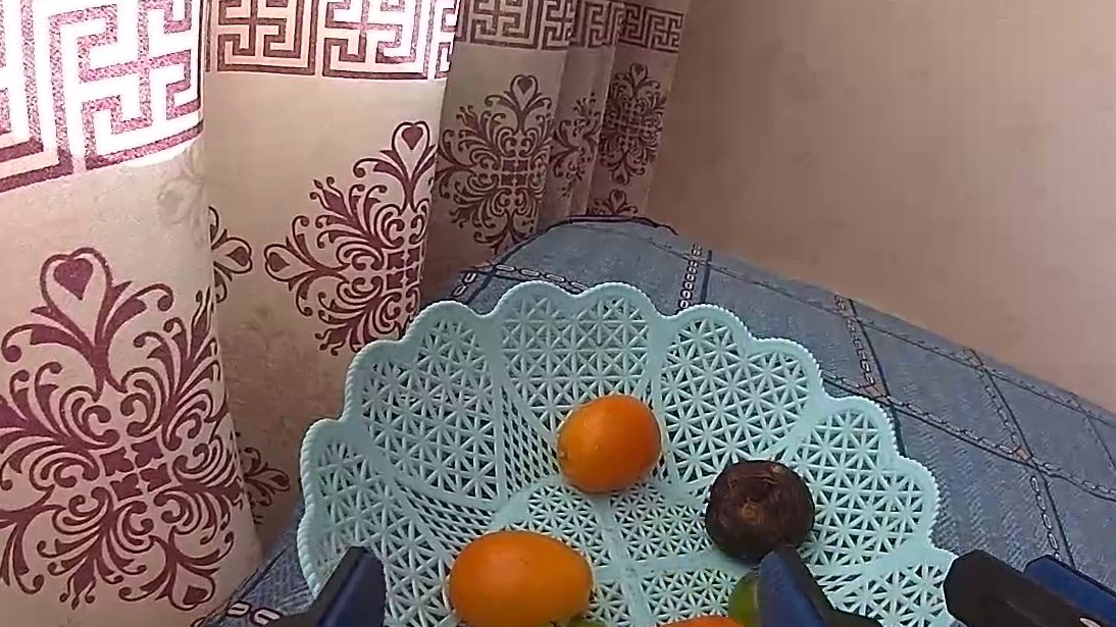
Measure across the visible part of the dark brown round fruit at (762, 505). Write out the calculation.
Real size: about 4.1 cm
Edge pixels: (706, 527), (807, 488)
Size in pixels = sqrt((807 - 706)^2 + (527 - 488)^2) = 108 px
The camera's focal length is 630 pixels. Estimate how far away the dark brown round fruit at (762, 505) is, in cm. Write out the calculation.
Distance from the camera = focal length * real size / size in pixels = 630 * 4.1 / 108 = 23.9 cm
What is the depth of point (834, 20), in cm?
82.6
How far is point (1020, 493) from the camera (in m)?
0.307
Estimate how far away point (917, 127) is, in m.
0.874
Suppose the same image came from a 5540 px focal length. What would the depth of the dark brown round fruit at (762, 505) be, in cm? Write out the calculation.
Distance from the camera = focal length * real size / size in pixels = 5540 * 4.1 / 108 = 210.3 cm
